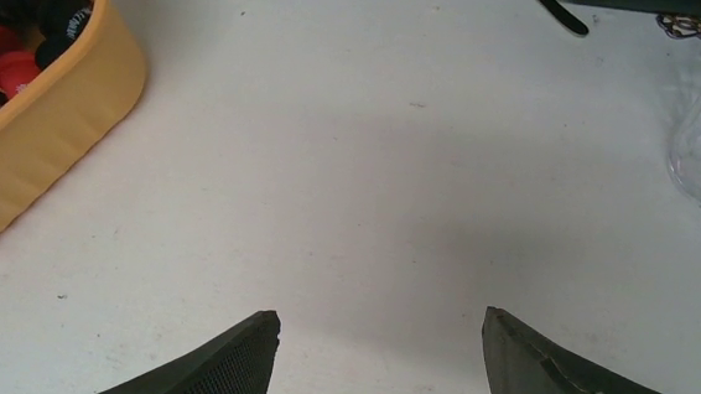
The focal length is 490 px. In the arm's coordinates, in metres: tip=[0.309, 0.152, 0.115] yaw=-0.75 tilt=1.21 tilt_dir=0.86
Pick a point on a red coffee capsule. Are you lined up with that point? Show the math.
Red coffee capsule: at (14, 71)
Spot straight below the gripper: (388, 368)
Error right in the picture ≈ -0.211 m
Error up in the picture ≈ 0.163 m
Picture right, in the arm's axes = (cos(yaw), sin(yaw)) = (cos(-0.75), sin(-0.75)) = (0.732, -0.682)
Picture up, in the arm's axes = (-sin(yaw), cos(yaw)) = (0.682, 0.732)
Move = error right · picture right + error up · picture up = -0.211 · (0.732, -0.682) + 0.163 · (0.682, 0.732) = (-0.043, 0.263) m
Goal = tip + move = (0.309, 0.152) + (-0.043, 0.263) = (0.266, 0.415) m
Distance to move = √((-0.043)² + 0.263²) = 0.266 m
Lined up (within 0.02 m)? 0.266 ≥ 0.02, so no
